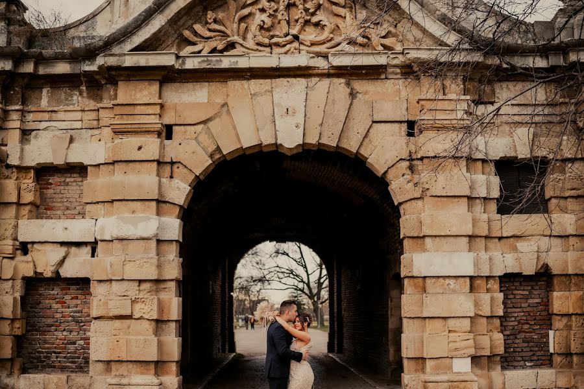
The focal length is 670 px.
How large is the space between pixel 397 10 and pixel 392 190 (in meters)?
2.74

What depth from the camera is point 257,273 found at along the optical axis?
43094 millimetres

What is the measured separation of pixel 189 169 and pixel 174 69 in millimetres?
1487

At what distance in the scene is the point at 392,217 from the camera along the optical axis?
471 inches

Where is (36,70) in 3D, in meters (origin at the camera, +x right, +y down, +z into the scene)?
(-3.83, -1.86, 10.06)

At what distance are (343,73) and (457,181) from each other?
7.61 ft

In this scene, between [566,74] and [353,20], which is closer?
[566,74]

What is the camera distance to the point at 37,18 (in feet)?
37.9

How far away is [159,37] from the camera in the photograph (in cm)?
997

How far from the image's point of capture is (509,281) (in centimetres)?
1004

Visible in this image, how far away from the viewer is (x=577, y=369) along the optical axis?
9.64 meters

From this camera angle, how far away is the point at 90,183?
998cm

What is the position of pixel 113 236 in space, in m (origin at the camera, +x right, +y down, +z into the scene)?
(-2.55, 0.60, 9.55)

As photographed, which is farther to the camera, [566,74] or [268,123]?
[268,123]

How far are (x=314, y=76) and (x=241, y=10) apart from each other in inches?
60.3

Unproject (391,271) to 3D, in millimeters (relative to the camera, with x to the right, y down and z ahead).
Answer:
(1863, 1450, 12539)

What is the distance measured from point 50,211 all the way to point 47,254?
71 centimetres

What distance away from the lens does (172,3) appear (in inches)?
388

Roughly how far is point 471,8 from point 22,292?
7.39 m

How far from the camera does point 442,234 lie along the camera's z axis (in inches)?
376

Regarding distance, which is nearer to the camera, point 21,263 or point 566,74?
point 566,74
